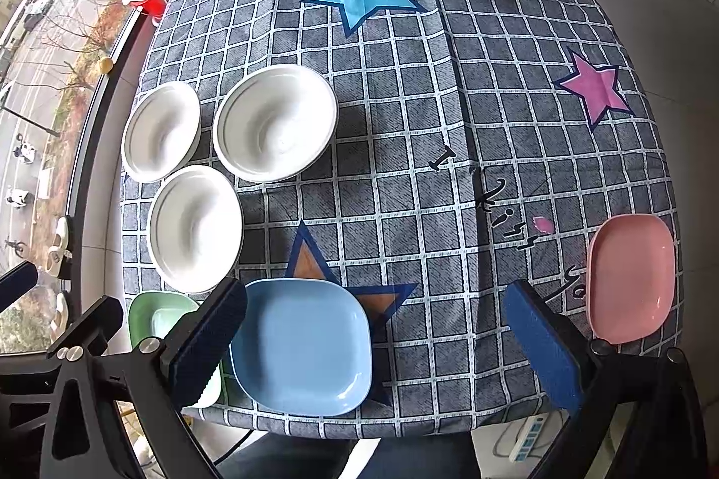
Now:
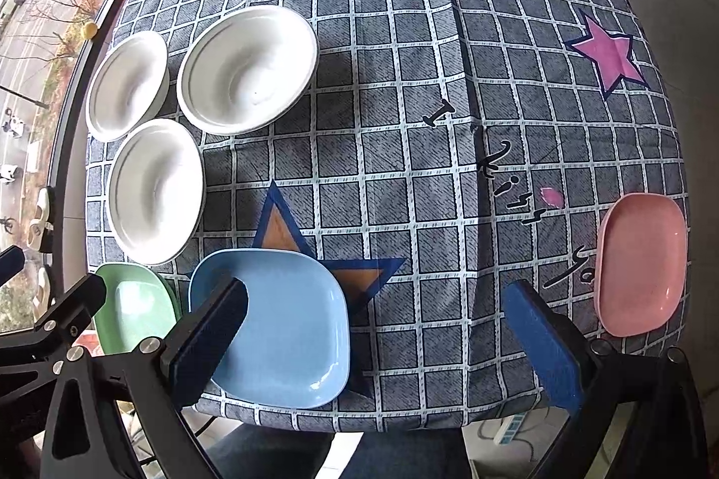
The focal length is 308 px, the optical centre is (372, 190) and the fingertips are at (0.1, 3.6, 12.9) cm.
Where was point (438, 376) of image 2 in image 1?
[448, 384]
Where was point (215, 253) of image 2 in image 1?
[251, 283]
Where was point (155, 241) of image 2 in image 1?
[192, 272]
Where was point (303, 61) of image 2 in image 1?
[325, 117]
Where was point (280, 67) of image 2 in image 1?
[303, 120]
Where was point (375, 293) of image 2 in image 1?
[392, 314]
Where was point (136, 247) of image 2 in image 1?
[176, 278]
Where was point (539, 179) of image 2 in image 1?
[532, 209]
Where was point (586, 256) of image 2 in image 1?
[578, 275]
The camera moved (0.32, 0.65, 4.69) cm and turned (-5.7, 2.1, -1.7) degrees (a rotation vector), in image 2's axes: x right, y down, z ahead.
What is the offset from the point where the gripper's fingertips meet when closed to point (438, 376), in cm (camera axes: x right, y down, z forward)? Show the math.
In image 1: (448, 384)
Lens distortion: too large to triangulate
Depth by eye ≈ 23.2 cm
Right of the camera ≈ 5.8 cm
Down from the camera ≈ 16.5 cm
Offset = (right, down, depth) - fingertips = (5.8, 16.5, 23.2) - (0.1, 3.6, 12.9) = (5.7, 12.9, 10.3) cm
Between the fingers? no
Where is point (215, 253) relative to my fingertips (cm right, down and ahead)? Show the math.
In image 1: (251, 283)
Lens distortion: too large to triangulate
Depth by eye ≈ 23.7 cm
Right of the camera ≈ -13.6 cm
Down from the camera ≈ 5.5 cm
Offset = (right, down, depth) - fingertips = (-13.6, 5.5, 23.7) - (0.1, 3.6, 12.9) = (-13.7, 1.9, 10.8) cm
Between the fingers? no
